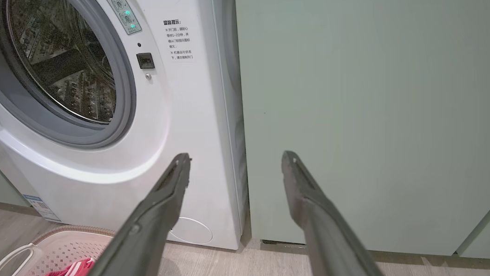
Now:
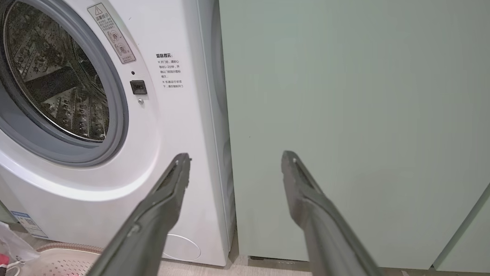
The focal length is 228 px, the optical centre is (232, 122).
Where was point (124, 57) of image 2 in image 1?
[130, 28]
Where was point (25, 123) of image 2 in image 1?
[32, 105]
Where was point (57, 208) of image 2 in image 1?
[68, 191]
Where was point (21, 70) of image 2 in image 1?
[27, 52]
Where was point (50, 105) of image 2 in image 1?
[58, 88]
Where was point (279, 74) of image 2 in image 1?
[298, 40]
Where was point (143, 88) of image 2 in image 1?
[150, 61]
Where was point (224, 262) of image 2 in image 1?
[236, 246]
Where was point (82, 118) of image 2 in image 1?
[91, 102]
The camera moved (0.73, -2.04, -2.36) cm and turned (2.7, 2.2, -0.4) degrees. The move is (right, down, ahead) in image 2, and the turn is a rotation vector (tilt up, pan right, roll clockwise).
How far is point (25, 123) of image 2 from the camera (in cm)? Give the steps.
Match in image 1: (32, 105)
Lens distortion: too large to triangulate
Estimated depth ~ 48.4 cm
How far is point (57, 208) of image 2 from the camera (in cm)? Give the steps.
Match in image 1: (68, 191)
Lens distortion: small
With the camera's turn undone = (68, 191) rotated by (-2.7, -2.2, 0.4) degrees = (51, 204)
Parallax in x = 51 - 57 = -6 px, too small to triangulate
Estimated depth ~ 54.6 cm
